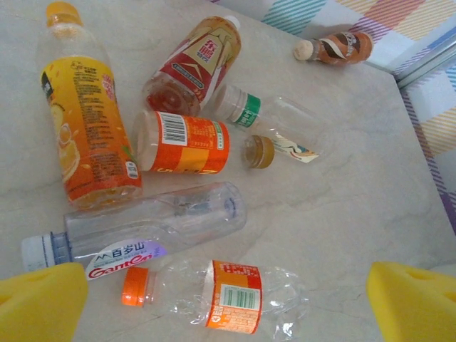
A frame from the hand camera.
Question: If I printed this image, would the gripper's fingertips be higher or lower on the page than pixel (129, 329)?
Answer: higher

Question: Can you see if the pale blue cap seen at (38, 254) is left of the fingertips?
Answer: yes

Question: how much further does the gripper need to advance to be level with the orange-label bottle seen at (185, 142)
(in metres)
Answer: approximately 0.175 m

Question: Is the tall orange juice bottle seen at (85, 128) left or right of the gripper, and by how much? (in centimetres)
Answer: 11.0 cm to the left

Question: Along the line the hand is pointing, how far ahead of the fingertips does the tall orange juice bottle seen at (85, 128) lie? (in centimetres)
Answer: approximately 14.6 cm

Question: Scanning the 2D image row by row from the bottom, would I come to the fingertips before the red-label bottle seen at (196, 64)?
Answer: yes

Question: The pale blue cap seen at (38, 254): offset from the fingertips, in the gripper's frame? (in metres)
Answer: 0.128 m to the left, 0.062 m down, 0.079 m forward

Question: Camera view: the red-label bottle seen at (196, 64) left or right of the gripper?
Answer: left

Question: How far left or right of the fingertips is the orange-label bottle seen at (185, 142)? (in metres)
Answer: 0.036 m to the left

